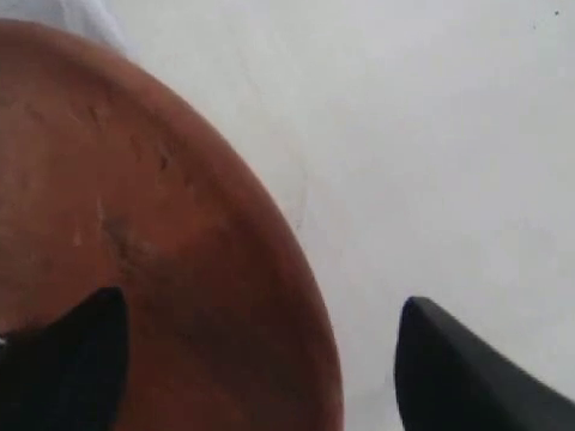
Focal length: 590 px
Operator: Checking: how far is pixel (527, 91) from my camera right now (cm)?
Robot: 26.2 centimeters
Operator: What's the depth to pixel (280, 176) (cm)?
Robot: 23.4 centimeters
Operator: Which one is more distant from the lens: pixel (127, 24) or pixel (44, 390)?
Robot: pixel (127, 24)
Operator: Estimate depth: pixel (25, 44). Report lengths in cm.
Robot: 12.5 centimeters
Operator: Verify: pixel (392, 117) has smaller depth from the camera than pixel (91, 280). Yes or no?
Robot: no
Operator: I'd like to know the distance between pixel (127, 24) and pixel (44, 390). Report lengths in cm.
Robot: 16.8 centimeters
